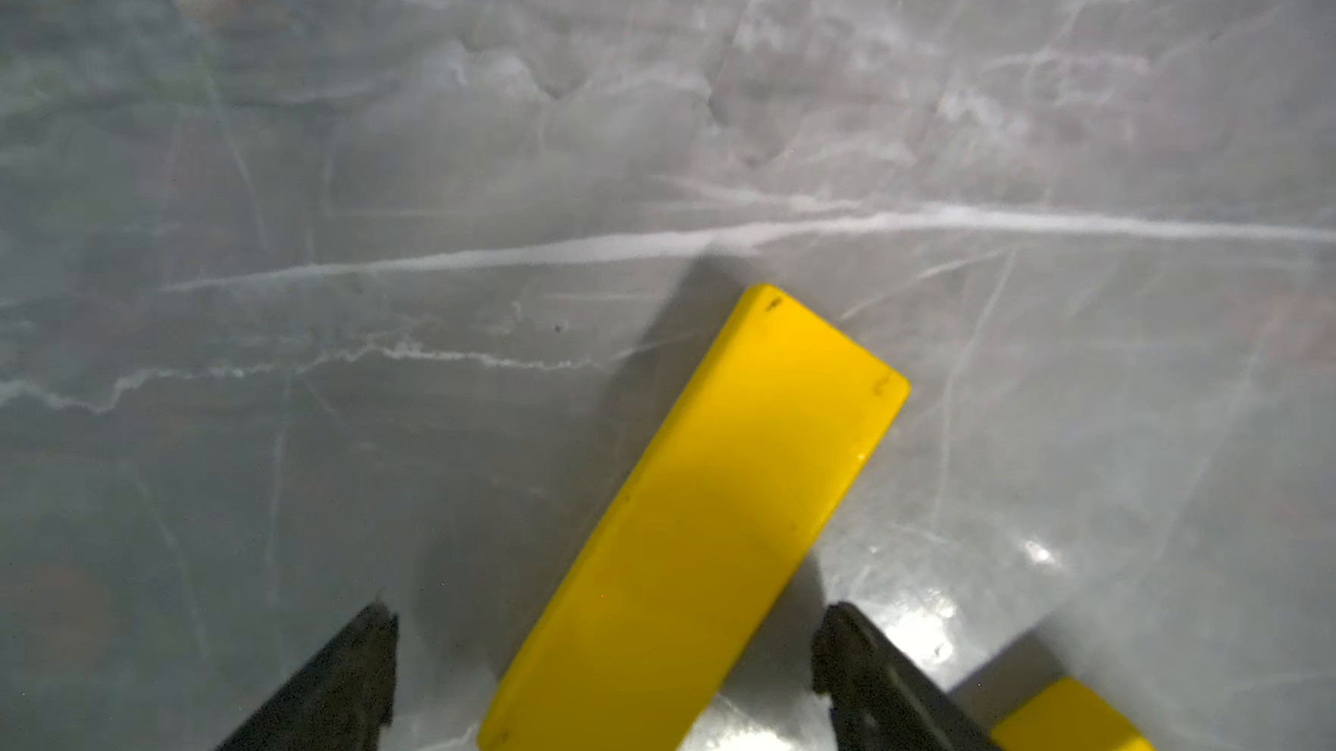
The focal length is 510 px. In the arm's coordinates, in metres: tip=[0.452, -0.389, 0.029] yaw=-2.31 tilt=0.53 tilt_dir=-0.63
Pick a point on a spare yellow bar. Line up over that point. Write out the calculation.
Spare yellow bar: at (1081, 737)
Spot straight below the gripper: (618, 628)
Gap right in the picture ≈ 0.080 m
Gap up in the picture ≈ -0.015 m
Picture right, in the arm's axes = (cos(yaw), sin(yaw)) = (cos(-2.31), sin(-2.31)) = (-0.674, -0.739)
Picture up, in the arm's axes = (-sin(yaw), cos(yaw)) = (0.739, -0.674)
Move = gap right × picture right + gap up × picture up = 0.080 × (-0.674, -0.739) + (-0.015) × (0.739, -0.674) = (-0.065, -0.049) m
Goal = tip + move = (0.452, -0.389) + (-0.065, -0.049) = (0.387, -0.438) m
Length of the move = √((-0.065)² + (-0.049)²) = 0.081 m
Already lined up (within 0.02 m)? 0.081 ≥ 0.02, so no
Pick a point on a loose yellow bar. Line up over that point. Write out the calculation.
Loose yellow bar: at (702, 537)
Spot straight below the gripper: (618, 628)
Gap right in the picture ≈ 0.015 m
Gap up in the picture ≈ 0.018 m
Picture right, in the arm's axes = (cos(yaw), sin(yaw)) = (cos(-2.31), sin(-2.31)) = (-0.674, -0.739)
Picture up, in the arm's axes = (-sin(yaw), cos(yaw)) = (0.739, -0.674)
Move = gap right × picture right + gap up × picture up = 0.015 × (-0.674, -0.739) + 0.018 × (0.739, -0.674) = (0.003, -0.023) m
Goal = tip + move = (0.452, -0.389) + (0.003, -0.023) = (0.455, -0.412) m
Length of the move = √(0.003² + (-0.023)²) = 0.023 m
Already lined up (within 0.02 m)? 0.023 ≥ 0.02, so no
